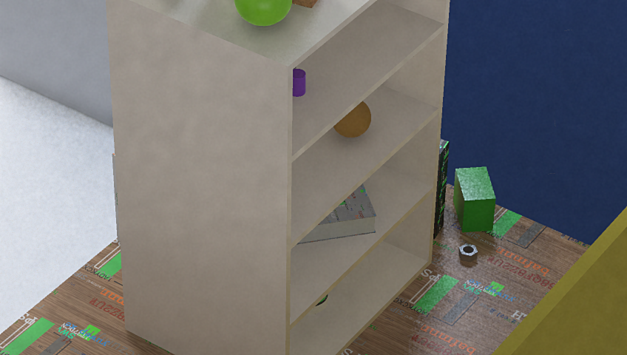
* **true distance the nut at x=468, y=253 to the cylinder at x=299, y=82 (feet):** 1.8
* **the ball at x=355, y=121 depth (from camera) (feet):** 9.0
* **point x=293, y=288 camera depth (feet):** 9.0
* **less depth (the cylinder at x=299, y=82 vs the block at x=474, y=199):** cylinder
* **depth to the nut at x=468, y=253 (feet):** 10.0
